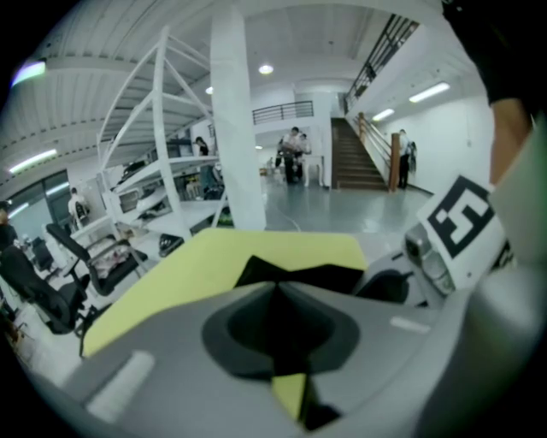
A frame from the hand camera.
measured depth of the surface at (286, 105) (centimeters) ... 487.5
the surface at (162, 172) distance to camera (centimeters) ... 53.2
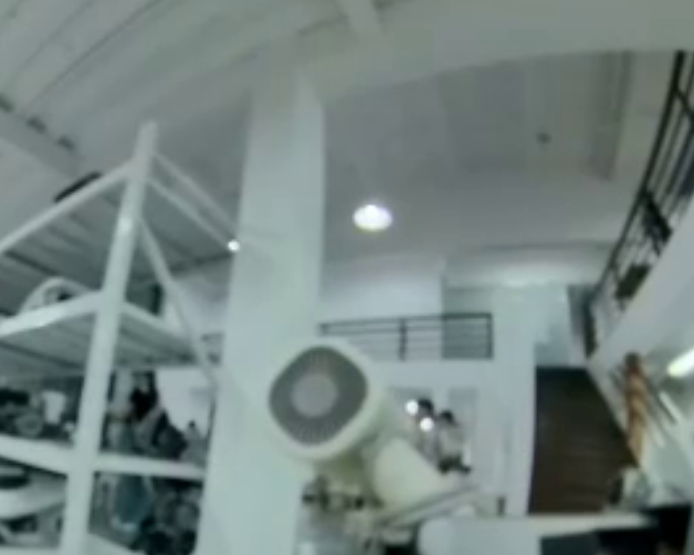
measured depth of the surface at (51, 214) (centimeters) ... 118.6
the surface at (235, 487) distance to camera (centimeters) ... 99.2
